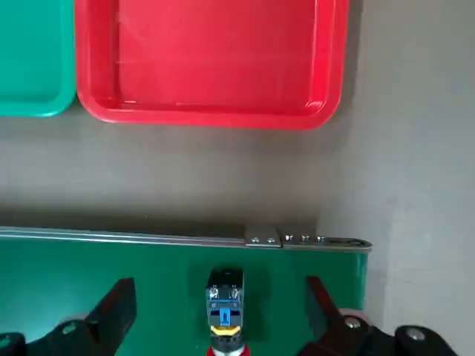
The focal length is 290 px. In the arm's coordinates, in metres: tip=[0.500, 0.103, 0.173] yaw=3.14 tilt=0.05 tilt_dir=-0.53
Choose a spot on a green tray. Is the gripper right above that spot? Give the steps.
Green tray: pixel (37, 29)
Spot straight below the gripper: (237, 213)
Offset right in the picture ≈ -0.214 m
Offset up in the picture ≈ 0.205 m
Picture right, in the arm's axes = (cos(yaw), sin(yaw)) = (cos(3.14), sin(3.14)) = (-1.000, 0.002)
Picture up, in the arm's axes = (-sin(yaw), cos(yaw)) = (-0.002, -1.000)
Move = offset right × picture right + offset up × picture up = -0.214 × (-1.000, 0.002) + 0.205 × (-0.002, -1.000) = (0.214, -0.205) m
Target = tip + move = (0.500, 0.103) + (0.214, -0.205) = (0.714, -0.102) m
Length of the move = √(0.214² + (-0.205)²) = 0.296 m
Lined up (within 0.02 m)? 0.296 ≥ 0.02, so no
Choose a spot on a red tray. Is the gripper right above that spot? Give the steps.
Red tray: pixel (231, 63)
Spot straight below the gripper: (237, 213)
Offset right in the picture ≈ -0.004 m
Offset up in the picture ≈ 0.163 m
Picture right, in the arm's axes = (cos(yaw), sin(yaw)) = (cos(3.14), sin(3.14)) = (-1.000, 0.002)
Picture up, in the arm's axes = (-sin(yaw), cos(yaw)) = (-0.002, -1.000)
Move = offset right × picture right + offset up × picture up = -0.004 × (-1.000, 0.002) + 0.163 × (-0.002, -1.000) = (0.004, -0.163) m
Target = tip + move = (0.500, 0.103) + (0.004, -0.163) = (0.504, -0.060) m
Length of the move = √(0.004² + (-0.163)²) = 0.163 m
Lined up (within 0.02 m)? 0.163 ≥ 0.02, so no
